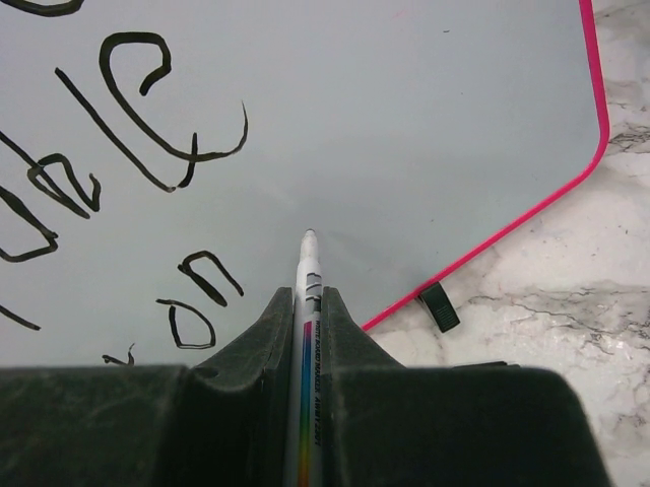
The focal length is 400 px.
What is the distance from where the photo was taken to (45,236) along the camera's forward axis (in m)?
0.171

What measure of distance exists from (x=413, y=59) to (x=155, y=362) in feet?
0.667

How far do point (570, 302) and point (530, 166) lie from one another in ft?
0.281

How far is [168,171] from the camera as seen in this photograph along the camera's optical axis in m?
0.171

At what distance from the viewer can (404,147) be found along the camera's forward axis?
0.196 m

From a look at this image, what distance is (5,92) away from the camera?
143 mm

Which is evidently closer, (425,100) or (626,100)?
(425,100)

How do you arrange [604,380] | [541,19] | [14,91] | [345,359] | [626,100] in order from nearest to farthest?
[345,359]
[14,91]
[541,19]
[604,380]
[626,100]

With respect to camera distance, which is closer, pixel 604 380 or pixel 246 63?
pixel 246 63

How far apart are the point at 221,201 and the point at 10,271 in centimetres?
9.7

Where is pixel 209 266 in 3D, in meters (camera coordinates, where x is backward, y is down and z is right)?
(-0.199, 0.010, -0.059)

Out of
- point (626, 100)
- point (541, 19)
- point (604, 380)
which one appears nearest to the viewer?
point (541, 19)

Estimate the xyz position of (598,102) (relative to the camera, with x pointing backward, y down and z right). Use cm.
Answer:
(-21.5, -7.8, 14.8)

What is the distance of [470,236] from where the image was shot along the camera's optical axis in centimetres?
23.5

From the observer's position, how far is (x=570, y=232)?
0.248 metres

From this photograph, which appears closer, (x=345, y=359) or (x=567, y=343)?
(x=345, y=359)

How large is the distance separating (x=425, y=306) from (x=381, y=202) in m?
0.088

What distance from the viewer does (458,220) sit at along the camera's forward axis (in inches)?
8.94

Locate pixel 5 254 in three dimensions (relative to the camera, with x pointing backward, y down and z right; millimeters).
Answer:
(-170, 4, -139)

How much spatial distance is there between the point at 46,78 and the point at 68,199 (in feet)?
0.156

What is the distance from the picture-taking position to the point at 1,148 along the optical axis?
5.92 inches

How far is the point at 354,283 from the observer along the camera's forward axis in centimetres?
22.8

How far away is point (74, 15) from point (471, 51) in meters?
0.161
